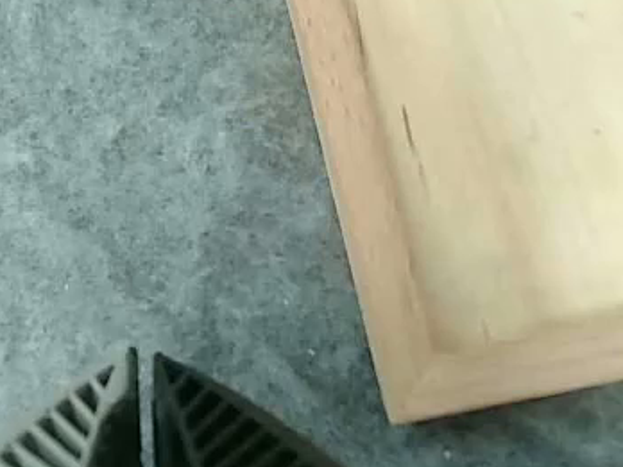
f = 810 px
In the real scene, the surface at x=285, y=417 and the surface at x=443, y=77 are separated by 6.6 centimeters, point to point.
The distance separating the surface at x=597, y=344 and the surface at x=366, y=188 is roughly 4.5 centimeters.
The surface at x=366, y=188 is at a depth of 14.1 centimeters.
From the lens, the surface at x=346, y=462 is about 13.3 centimeters away.
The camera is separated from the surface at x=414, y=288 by 13.8 centimeters.
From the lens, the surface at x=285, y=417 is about 13.4 centimeters away.
